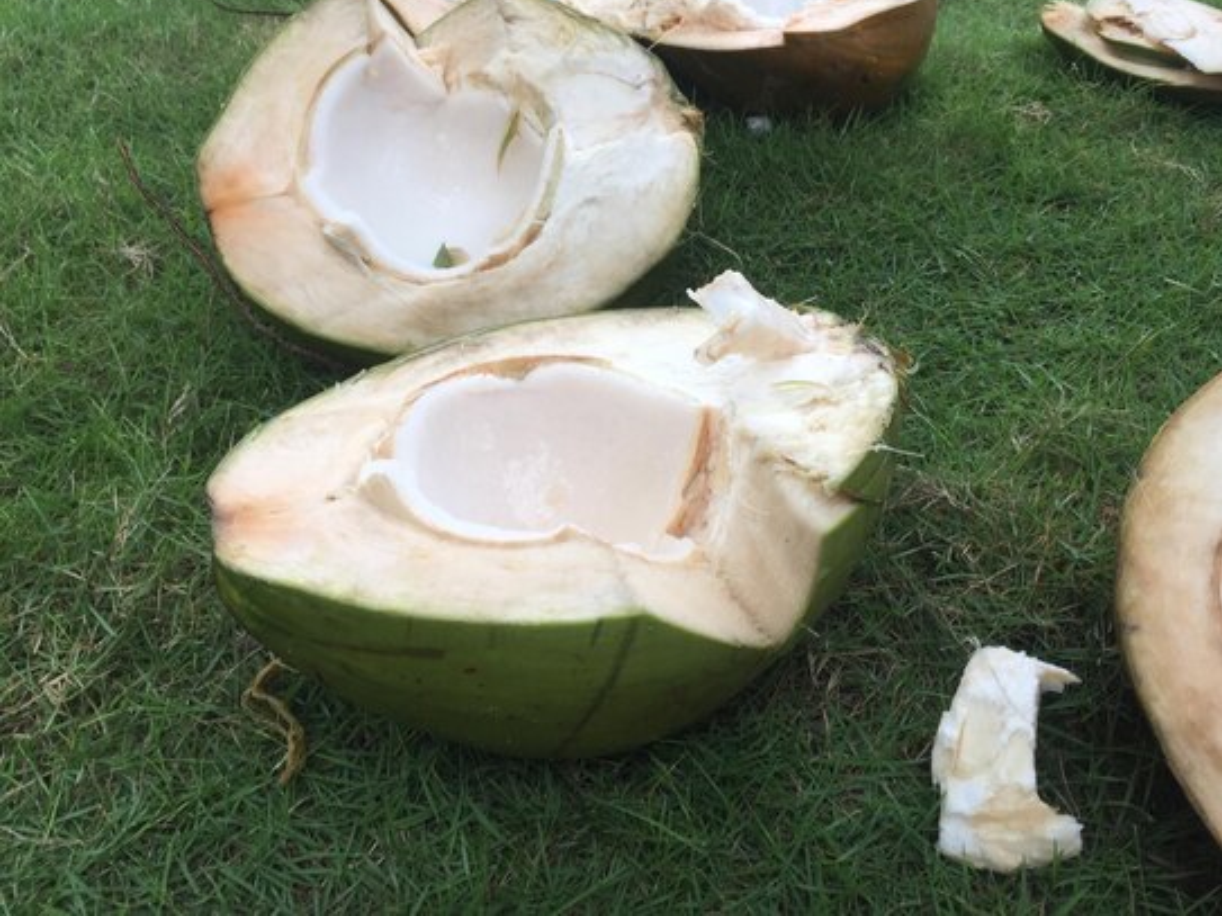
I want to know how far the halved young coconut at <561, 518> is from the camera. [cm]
66.0

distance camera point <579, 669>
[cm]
59.5

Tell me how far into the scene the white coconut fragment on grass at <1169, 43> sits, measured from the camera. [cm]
102.5

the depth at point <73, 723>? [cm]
64.9

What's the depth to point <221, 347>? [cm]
78.4

